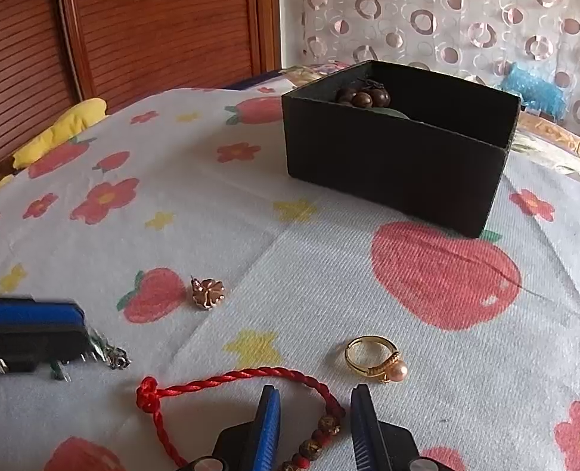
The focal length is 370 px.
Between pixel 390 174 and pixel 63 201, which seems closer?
pixel 390 174

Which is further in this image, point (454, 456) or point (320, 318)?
point (320, 318)

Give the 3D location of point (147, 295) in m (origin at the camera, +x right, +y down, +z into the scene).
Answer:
(-0.070, 0.027, 0.168)

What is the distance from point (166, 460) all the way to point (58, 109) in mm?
941

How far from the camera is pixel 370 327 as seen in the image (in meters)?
0.145

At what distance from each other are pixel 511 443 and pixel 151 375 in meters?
0.143

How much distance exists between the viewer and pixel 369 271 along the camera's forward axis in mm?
170

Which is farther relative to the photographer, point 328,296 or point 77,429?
point 328,296

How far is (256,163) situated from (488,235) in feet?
0.527

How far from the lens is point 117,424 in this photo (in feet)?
0.383

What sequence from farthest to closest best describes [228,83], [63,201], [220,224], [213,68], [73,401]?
[228,83] → [213,68] → [63,201] → [220,224] → [73,401]

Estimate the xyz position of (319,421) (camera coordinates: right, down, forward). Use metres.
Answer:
(0.010, 0.063, 0.113)

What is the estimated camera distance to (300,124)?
0.210 m

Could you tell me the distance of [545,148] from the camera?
921mm

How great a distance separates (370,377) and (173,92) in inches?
17.32

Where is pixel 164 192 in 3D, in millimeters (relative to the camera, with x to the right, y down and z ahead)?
(-85, -31, 241)

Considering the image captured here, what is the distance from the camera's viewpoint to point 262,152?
27.2 centimetres

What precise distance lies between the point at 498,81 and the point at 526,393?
2048 mm

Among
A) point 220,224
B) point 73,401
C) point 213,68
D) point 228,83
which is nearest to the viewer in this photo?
point 73,401

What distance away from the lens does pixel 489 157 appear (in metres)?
0.155

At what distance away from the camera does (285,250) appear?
0.608 ft

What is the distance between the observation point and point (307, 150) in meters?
0.219

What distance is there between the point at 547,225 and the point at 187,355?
0.729 feet
